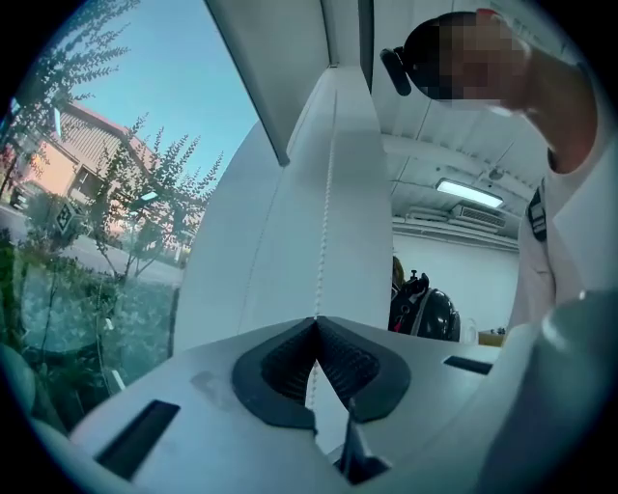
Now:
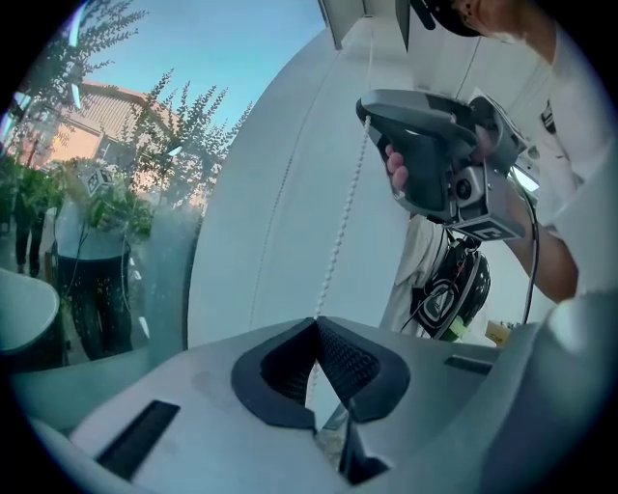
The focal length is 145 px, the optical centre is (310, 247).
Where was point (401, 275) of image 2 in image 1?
hidden
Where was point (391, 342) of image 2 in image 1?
on the gripper
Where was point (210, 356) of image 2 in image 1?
on the gripper
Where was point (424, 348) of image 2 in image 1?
on the gripper
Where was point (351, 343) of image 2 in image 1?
on the gripper
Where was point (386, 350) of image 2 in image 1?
on the gripper
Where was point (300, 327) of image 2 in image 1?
on the gripper
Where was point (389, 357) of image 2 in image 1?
on the gripper
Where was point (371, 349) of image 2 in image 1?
on the gripper
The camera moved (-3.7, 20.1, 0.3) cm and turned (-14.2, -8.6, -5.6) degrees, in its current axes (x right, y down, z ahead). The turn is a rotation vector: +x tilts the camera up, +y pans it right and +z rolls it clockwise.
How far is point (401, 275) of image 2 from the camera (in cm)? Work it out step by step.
In image 1: hidden, so can't triangulate
Estimated depth ≈ 48.8 cm
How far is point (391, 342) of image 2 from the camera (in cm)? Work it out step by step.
In image 1: it moves with the camera, so can't triangulate
Estimated depth ≈ 6.3 cm
